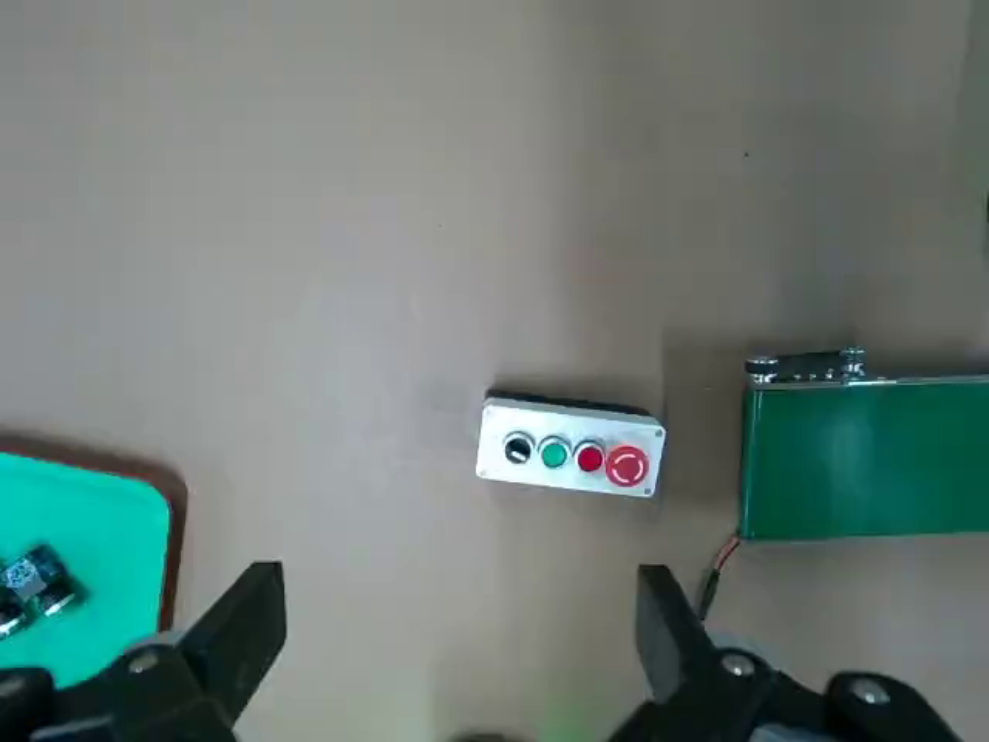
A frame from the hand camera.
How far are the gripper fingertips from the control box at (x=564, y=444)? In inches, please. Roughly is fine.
My estimate: 16 in.
